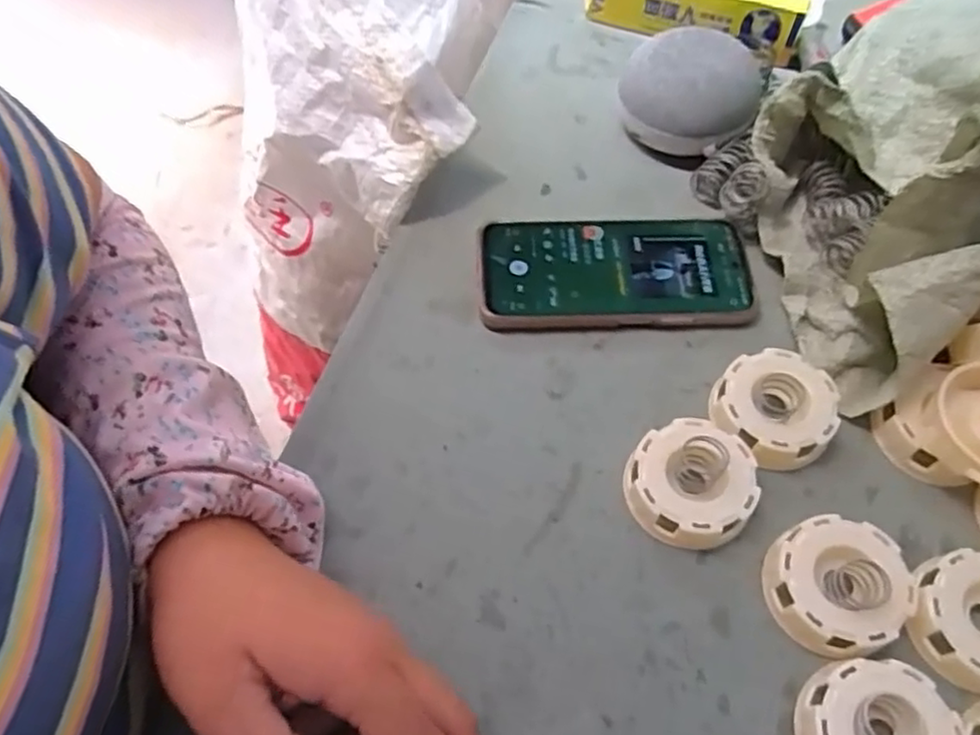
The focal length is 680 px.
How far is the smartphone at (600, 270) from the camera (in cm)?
41.9
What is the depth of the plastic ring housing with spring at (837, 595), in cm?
32.8
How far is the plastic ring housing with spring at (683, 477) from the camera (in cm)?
35.3
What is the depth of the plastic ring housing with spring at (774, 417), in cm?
37.3
